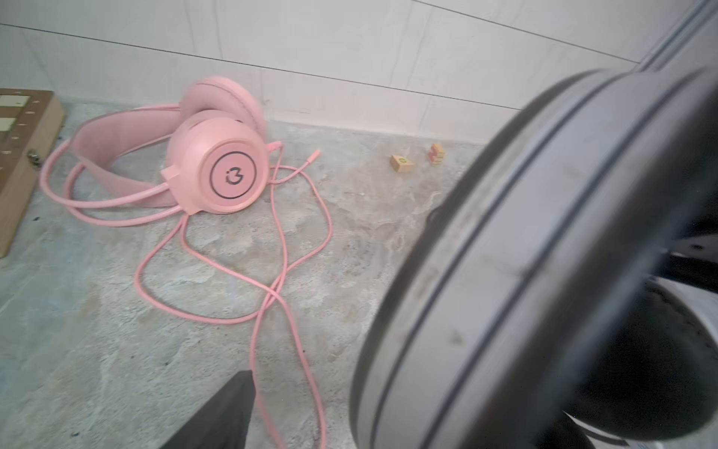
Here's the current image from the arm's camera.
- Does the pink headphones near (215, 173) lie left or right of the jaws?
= left
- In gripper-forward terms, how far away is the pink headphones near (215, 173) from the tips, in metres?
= 0.197
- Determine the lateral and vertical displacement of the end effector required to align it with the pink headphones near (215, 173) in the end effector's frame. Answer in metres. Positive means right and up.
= (-0.131, 0.029)
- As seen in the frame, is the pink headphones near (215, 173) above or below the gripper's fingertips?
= above
